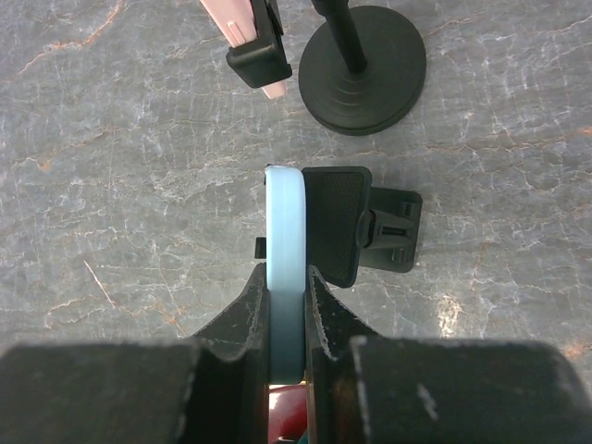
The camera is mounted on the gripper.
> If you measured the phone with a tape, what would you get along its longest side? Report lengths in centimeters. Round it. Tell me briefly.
Approximately 7 cm.
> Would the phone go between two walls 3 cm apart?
yes
